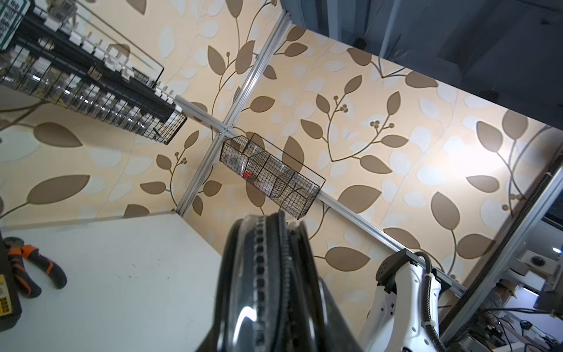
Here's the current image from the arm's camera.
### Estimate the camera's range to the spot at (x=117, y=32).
43.7 centimetres.

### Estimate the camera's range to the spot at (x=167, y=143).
49.4 centimetres.

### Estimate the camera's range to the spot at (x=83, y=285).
41.4 centimetres.

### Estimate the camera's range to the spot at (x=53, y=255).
43.2 centimetres.

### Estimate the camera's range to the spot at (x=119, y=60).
33.7 centimetres.

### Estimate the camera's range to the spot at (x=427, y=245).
63.6 centimetres.

